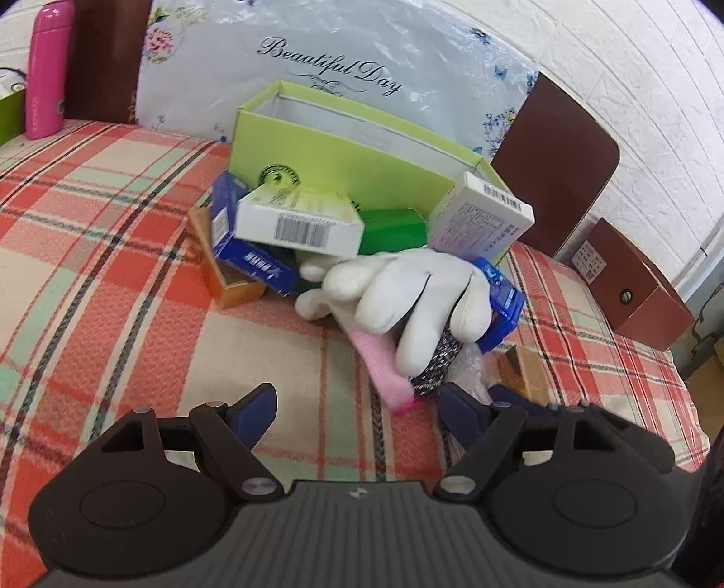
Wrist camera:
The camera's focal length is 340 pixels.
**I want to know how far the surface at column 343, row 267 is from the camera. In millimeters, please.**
The camera sees the surface at column 343, row 267 at a depth of 173 millimetres.

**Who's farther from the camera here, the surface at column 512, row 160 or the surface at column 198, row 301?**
For the surface at column 512, row 160 versus the surface at column 198, row 301, the deeper object is the surface at column 512, row 160.

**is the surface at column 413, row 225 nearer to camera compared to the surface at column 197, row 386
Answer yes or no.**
No.

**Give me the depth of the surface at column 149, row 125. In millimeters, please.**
The z-distance from the camera to the surface at column 149, row 125 is 339 millimetres.

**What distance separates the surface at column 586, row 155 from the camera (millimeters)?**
In this image, the depth of the surface at column 586, row 155 is roughly 380 millimetres.

